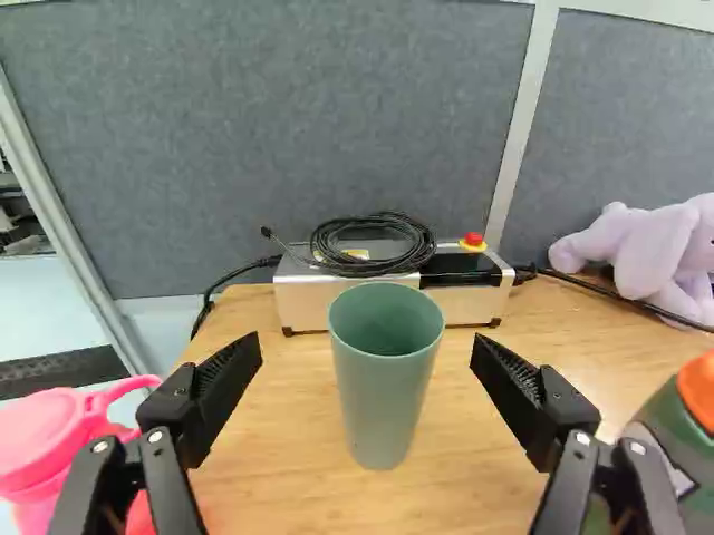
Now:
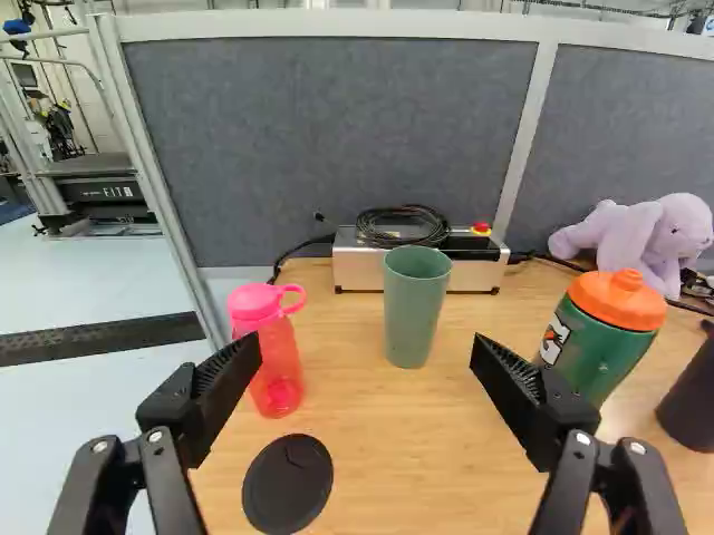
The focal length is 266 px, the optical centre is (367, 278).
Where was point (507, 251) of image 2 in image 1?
[510, 273]
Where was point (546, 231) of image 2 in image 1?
[545, 240]
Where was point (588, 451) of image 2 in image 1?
on the gripper
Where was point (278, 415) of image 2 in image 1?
out of view
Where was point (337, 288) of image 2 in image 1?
[286, 330]
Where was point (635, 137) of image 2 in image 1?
[646, 127]
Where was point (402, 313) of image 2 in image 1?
[363, 404]
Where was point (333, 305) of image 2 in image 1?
[281, 355]
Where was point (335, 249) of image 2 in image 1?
[277, 279]
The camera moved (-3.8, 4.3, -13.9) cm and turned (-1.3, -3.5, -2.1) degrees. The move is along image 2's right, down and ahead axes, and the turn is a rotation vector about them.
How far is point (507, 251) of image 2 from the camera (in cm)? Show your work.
In image 1: (510, 273)
Lens distortion: small
Corrected for the turn = (510, 273) rotated by (1.3, 3.5, 2.1) degrees = (532, 272)
Parallax in x = 532 − 507 = 25 px
Pixels from centre = 532 − 367 = 165 px
Depth = (focal length × move right − pixels from centre × move ahead) / parallax = (266 × (-3.8) − 165 × (-13.9)) / 25 = (-1010.8 − (-2293.5)) / 25 = 1282.7 / 25 = 51.3 cm
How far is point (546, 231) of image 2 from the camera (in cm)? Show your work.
In image 1: (545, 240)
Lens distortion: small
Corrected for the turn = (545, 240) rotated by (1.3, 3.5, 2.1) degrees = (572, 239)
Parallax in x = 572 − 546 = 26 px
Pixels from centre = 572 − 367 = 205 px
Depth = (focal length × move right − pixels from centre × move ahead) / parallax = (266 × (-3.8) − 205 × (-13.9)) / 26 = (-1010.8 − (-2849.5)) / 26 = 1838.7 / 26 = 70.7 cm
